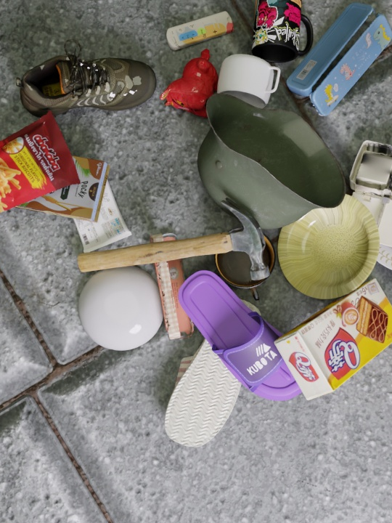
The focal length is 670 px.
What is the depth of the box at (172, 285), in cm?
114.7
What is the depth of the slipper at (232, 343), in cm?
108.1
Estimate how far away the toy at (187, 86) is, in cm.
117.2
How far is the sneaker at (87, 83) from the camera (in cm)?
112.1
